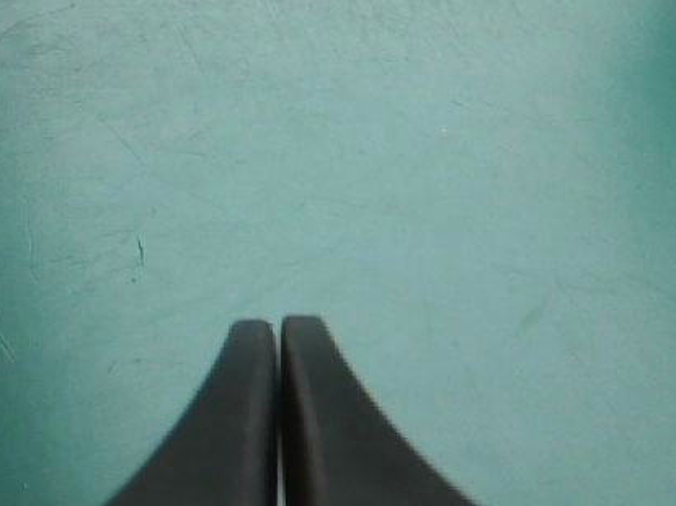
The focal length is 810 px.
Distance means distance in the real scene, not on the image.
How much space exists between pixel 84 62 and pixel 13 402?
13.9 centimetres

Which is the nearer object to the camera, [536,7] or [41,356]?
[41,356]

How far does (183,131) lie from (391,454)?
0.243m

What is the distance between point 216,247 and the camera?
28.6cm

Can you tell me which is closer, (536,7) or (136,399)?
(136,399)

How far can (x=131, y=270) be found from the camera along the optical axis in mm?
277

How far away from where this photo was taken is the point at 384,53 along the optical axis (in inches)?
13.49

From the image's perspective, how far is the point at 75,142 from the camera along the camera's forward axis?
29.7cm

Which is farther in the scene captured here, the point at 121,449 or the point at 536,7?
the point at 536,7

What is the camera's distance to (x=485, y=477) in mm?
263

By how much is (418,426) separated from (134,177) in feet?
0.435

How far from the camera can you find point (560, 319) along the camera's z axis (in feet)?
0.965

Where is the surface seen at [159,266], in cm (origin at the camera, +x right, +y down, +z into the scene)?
(-6.2, 0.5, 27.9)

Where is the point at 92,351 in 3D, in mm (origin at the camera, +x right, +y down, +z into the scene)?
(-80, 32, 261)

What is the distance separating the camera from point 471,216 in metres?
0.309

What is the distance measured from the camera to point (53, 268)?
0.272m

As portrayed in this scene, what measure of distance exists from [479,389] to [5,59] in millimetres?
218

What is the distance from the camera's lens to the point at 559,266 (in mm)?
304

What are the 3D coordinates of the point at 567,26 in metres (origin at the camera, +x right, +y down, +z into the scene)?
(0.103, -0.102, 0.366)

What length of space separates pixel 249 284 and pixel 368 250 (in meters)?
0.046

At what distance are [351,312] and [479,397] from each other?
4.9 centimetres
